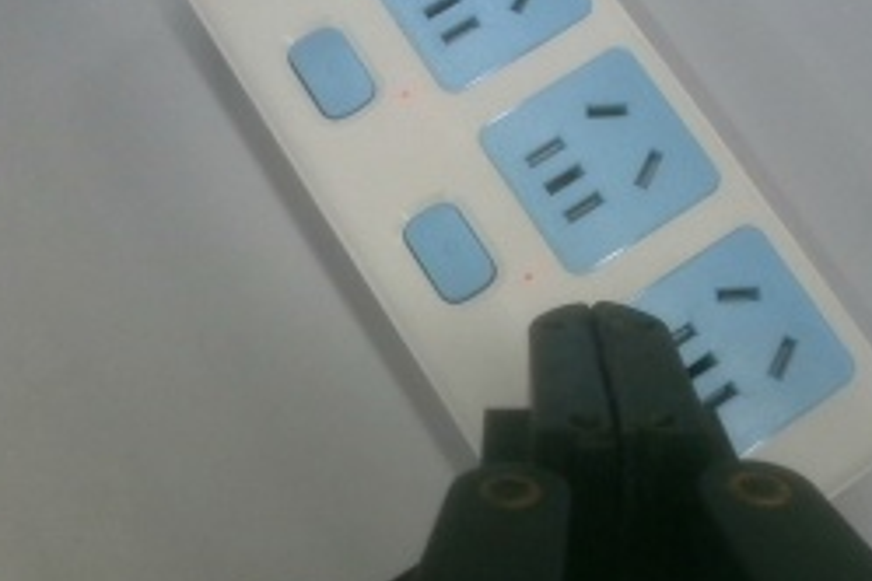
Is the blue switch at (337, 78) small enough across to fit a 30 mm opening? Yep.
